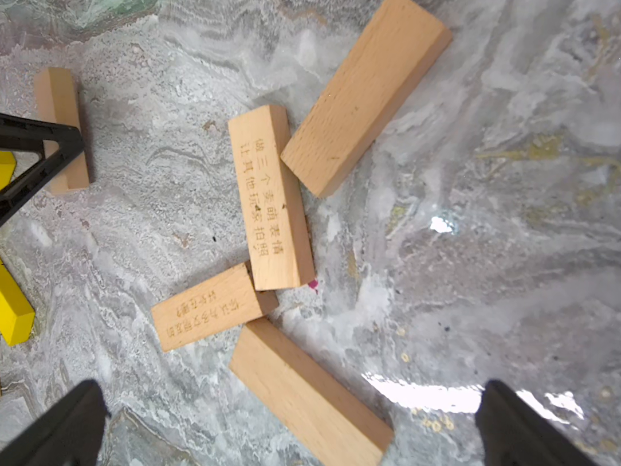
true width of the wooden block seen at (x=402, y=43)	0.03 meters
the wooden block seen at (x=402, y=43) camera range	0.14 meters
